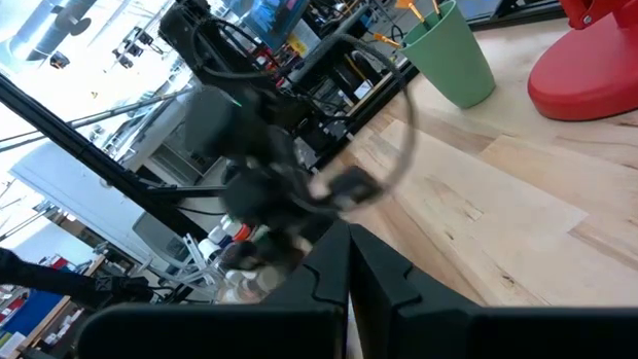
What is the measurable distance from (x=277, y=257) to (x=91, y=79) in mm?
4959

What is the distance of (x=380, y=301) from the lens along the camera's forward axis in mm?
68

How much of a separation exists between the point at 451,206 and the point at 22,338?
10.862ft

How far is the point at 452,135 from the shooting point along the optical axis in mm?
445

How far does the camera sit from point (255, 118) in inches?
13.39

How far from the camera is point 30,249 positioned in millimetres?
3354

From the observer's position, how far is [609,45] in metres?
0.305

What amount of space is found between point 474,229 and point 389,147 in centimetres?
27.7

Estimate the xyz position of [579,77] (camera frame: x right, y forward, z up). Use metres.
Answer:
(0.237, 0.303, 0.093)

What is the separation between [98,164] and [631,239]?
2.793 feet

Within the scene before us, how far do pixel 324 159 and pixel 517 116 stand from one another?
0.428 metres

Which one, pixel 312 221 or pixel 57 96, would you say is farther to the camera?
pixel 57 96

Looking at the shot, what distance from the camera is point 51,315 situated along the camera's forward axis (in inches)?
101.95

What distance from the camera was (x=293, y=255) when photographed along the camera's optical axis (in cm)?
33.6

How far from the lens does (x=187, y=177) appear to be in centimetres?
473.6

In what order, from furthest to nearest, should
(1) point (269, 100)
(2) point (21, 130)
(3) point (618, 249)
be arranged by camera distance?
(2) point (21, 130) → (1) point (269, 100) → (3) point (618, 249)

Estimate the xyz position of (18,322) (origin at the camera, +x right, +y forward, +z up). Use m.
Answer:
(-2.232, 2.463, -1.060)

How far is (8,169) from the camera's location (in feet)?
10.449

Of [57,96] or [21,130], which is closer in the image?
[21,130]

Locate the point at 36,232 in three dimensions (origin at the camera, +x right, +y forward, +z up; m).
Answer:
(-2.972, 3.489, -0.563)

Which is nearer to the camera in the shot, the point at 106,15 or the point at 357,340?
the point at 357,340

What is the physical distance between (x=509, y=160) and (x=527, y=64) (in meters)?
0.183

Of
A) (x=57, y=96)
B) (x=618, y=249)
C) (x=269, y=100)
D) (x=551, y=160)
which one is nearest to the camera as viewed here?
(x=618, y=249)
